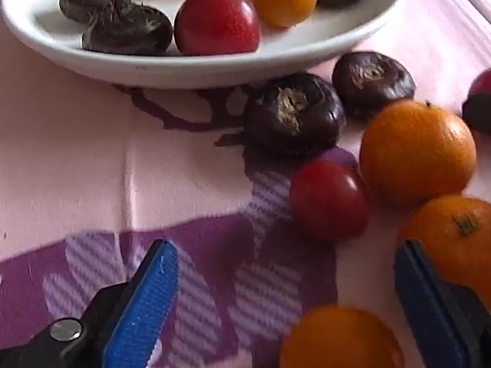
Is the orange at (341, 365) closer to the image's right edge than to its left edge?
Yes
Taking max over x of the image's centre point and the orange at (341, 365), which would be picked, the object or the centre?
The object
